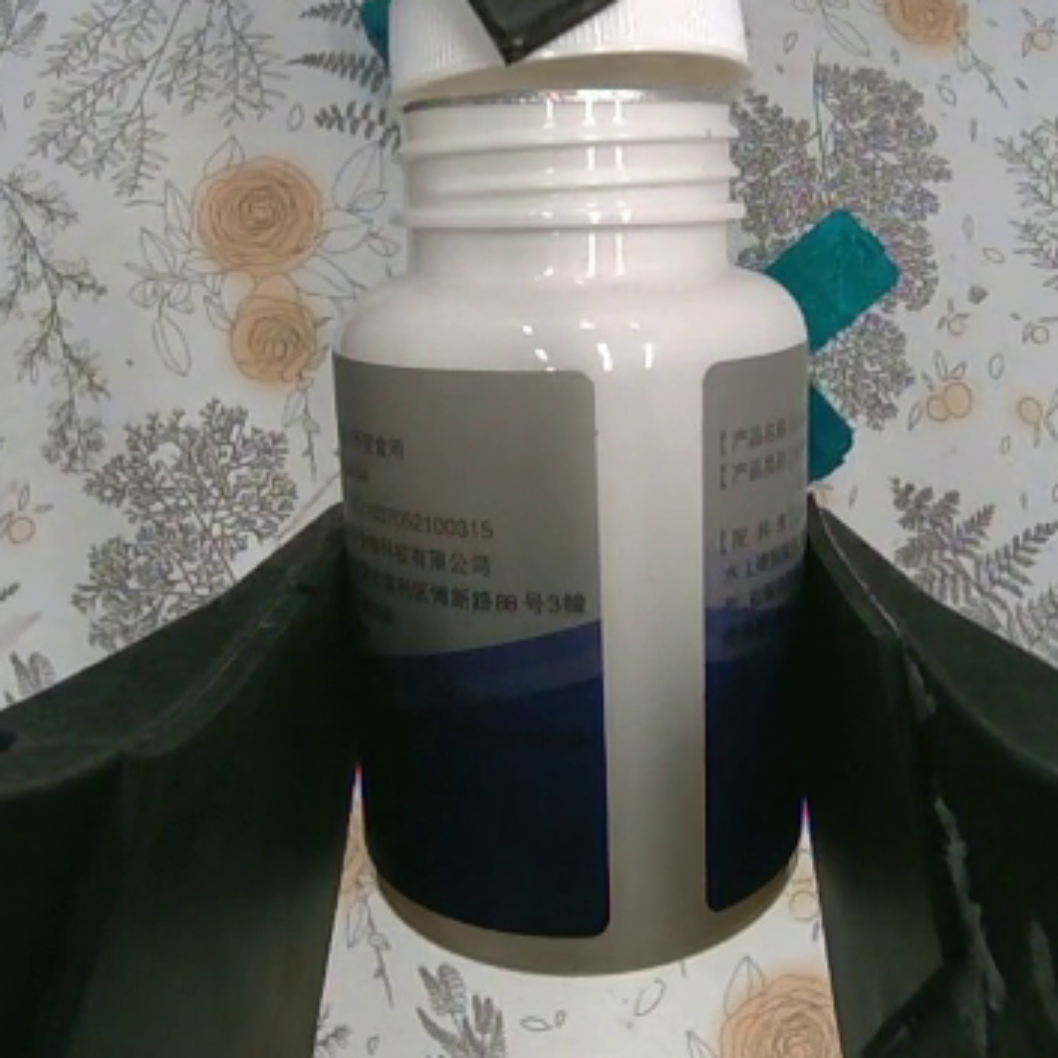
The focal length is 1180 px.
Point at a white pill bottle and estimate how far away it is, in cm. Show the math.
Pixel: (536, 638)
Edge pixels: (553, 45), (608, 970)
Size in pixels = sqrt((608 - 553)^2 + (970 - 45)^2) = 927 px
True size ≈ 8.9 cm
Distance from the camera = focal length * true size / size in pixels = 1180 * 8.9 / 927 = 11.3 cm
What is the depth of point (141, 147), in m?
0.370
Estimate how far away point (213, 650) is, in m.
0.095
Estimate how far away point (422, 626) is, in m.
0.111
